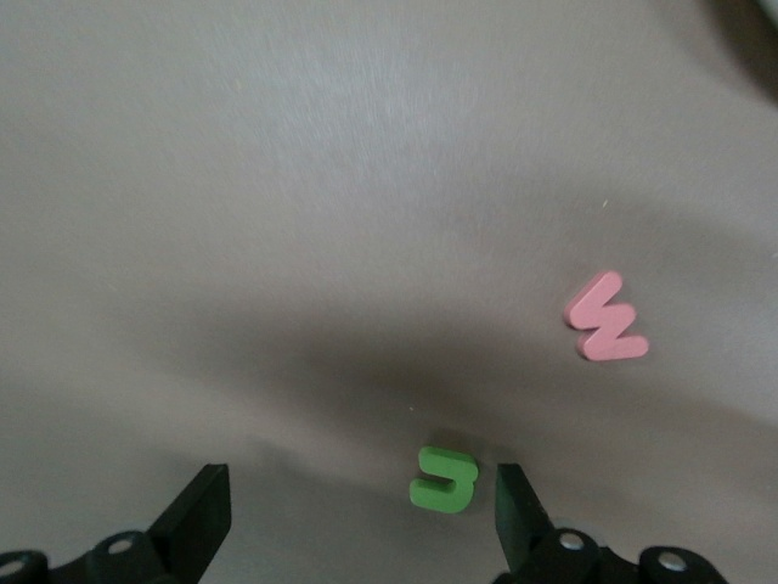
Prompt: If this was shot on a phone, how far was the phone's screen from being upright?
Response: 83 deg

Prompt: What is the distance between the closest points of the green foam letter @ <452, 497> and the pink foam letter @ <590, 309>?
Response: 2.3 inches

